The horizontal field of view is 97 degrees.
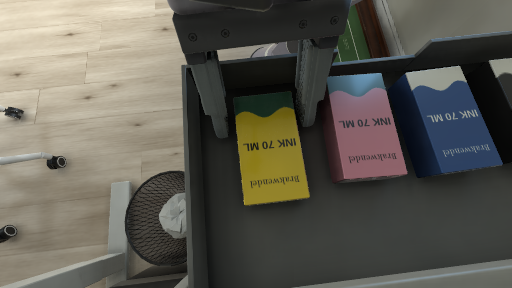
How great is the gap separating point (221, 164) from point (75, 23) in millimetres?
1574

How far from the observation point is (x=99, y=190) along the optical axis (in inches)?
39.60

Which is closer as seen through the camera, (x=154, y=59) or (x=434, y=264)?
(x=434, y=264)

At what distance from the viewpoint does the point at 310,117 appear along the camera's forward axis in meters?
0.195

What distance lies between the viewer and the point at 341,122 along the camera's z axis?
187mm

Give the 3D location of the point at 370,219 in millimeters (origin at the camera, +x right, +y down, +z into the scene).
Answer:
(98, 65, 195)

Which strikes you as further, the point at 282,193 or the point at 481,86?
the point at 481,86

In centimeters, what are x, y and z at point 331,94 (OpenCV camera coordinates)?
(6.4, -4.2, 19.4)

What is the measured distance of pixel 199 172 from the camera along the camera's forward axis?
0.636 feet

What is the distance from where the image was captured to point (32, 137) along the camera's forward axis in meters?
1.074

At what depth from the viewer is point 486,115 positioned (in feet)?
0.688

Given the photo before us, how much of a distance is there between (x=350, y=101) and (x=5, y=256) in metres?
1.426

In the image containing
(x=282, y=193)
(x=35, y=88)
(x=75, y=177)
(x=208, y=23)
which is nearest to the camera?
(x=208, y=23)

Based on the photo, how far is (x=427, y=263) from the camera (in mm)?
185

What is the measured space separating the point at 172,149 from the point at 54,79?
2.417 ft

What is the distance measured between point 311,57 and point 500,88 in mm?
178

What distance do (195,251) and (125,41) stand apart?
4.577 feet

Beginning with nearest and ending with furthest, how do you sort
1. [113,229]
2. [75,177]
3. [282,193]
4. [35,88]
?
[282,193]
[113,229]
[75,177]
[35,88]

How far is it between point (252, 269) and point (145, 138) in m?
1.033

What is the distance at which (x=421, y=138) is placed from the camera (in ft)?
0.628

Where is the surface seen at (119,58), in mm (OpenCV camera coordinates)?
(-714, -447, 1189)

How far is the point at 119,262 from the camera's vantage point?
0.862m

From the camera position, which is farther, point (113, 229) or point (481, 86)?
point (113, 229)
